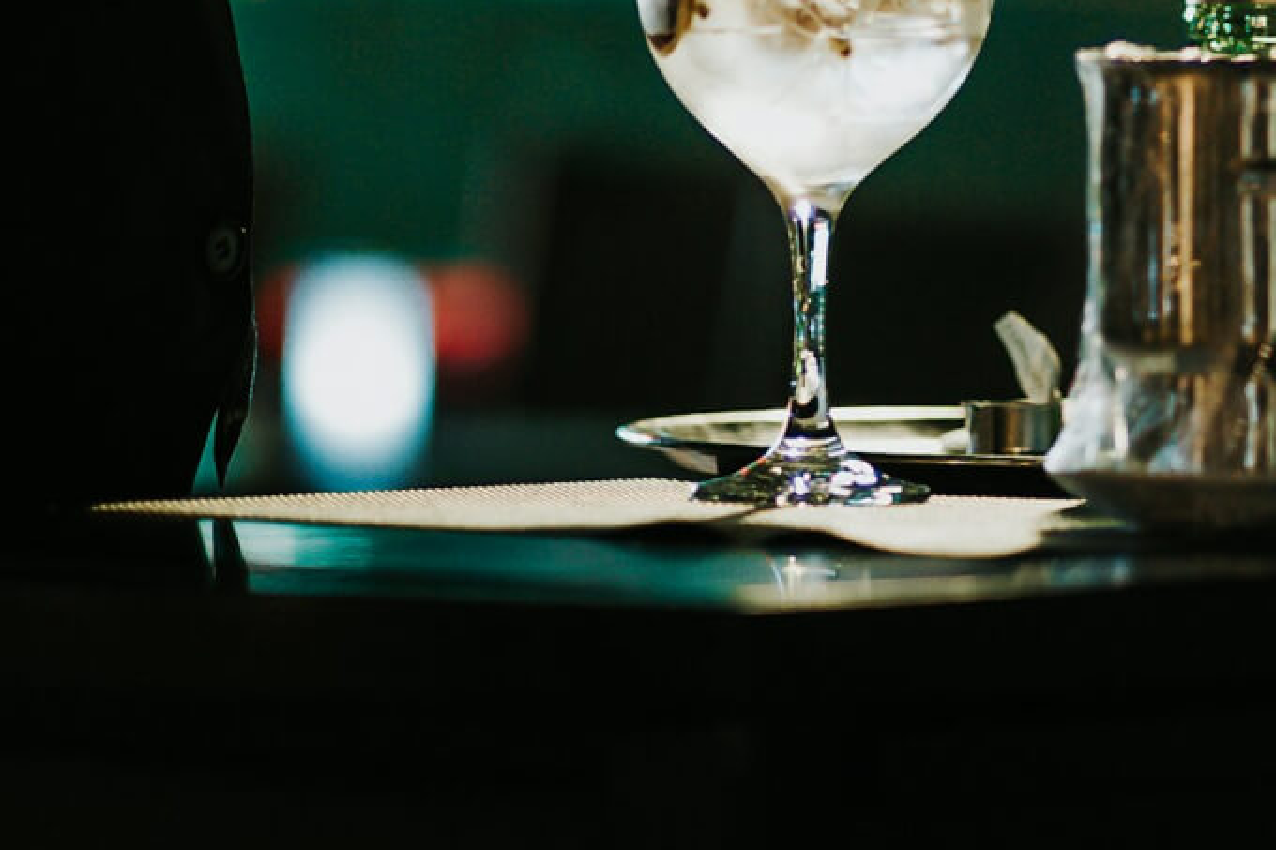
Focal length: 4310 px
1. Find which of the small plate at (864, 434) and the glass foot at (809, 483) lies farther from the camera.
The small plate.
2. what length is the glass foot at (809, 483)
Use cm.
7.5 centimetres.
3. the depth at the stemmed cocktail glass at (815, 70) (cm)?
137.3 centimetres.
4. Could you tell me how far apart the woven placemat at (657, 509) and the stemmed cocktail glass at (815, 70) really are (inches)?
5.8 inches.
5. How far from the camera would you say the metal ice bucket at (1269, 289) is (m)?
1.234 metres.
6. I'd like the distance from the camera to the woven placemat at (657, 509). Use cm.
135.0 centimetres.
